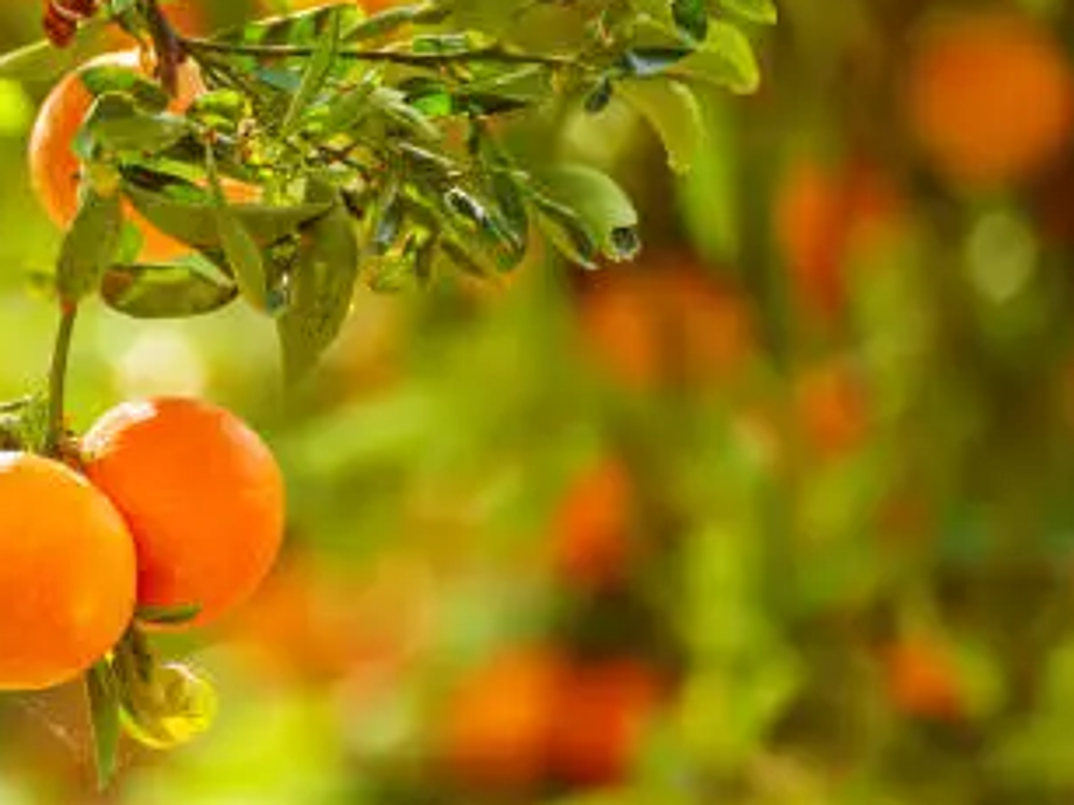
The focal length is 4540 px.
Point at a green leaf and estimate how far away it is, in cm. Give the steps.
Pixel: (320, 292)
Edge pixels: (292, 383), (341, 204)
Size in the image = sqrt((341 - 292)^2 + (383 - 204)^2) = 186 px
Real size: about 4.8 cm
Depth = focal length * real size / size in the image = 4540 * 4.8 / 186 = 117.2 cm
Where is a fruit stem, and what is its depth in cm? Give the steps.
Pixel: (57, 379)
Edge pixels: (50, 453), (68, 302)
Size in the image = sqrt((68 - 50)^2 + (453 - 302)^2) = 152 px
Real size: about 4.0 cm
Depth = focal length * real size / size in the image = 4540 * 4.0 / 152 = 119.5 cm
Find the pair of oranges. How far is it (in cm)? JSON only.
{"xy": [85, 544], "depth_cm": 116.9}
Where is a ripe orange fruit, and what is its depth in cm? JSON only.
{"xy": [12, 572], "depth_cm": 115.5}
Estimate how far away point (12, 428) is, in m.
1.238
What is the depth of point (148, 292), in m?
1.210
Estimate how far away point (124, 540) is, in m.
1.188
